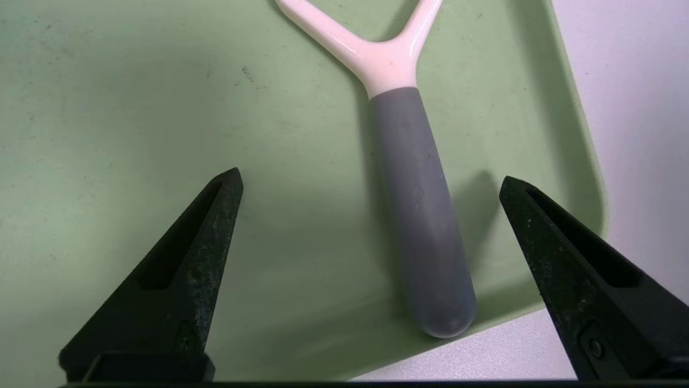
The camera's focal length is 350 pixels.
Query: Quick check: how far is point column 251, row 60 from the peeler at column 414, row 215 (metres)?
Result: Taking depth into account, point column 251, row 60 and the peeler at column 414, row 215 are 0.080 metres apart.
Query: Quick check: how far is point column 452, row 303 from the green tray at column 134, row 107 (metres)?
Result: Taking depth into account, point column 452, row 303 and the green tray at column 134, row 107 are 0.130 metres apart.
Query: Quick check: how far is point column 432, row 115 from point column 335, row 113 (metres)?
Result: Taking depth into account, point column 432, row 115 and point column 335, row 113 are 0.037 metres apart.
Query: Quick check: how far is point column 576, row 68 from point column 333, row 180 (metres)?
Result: Taking depth into account, point column 576, row 68 and point column 333, row 180 are 0.106 metres apart.
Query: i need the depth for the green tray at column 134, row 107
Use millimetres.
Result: The camera sees the green tray at column 134, row 107 at a depth of 124 millimetres.
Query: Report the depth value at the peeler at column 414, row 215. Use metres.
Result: The z-distance from the camera to the peeler at column 414, row 215 is 0.115 metres.
